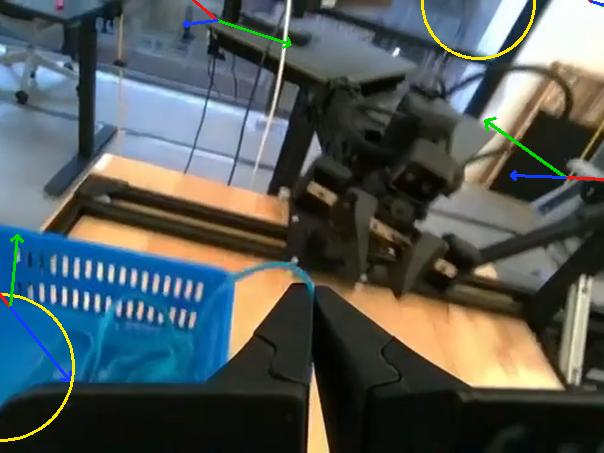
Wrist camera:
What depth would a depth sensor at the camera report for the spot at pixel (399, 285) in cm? 40.5
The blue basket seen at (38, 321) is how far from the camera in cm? 23.0
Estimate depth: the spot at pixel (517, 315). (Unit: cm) 65.0
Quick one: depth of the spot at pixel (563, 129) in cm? 249.0
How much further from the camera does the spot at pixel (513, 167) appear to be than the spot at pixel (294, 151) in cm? 168.2
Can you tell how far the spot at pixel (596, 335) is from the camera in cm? 65.4
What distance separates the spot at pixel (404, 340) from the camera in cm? 53.9
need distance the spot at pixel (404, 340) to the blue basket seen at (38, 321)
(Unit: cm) 43.4
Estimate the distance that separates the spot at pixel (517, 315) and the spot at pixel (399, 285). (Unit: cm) 34.8
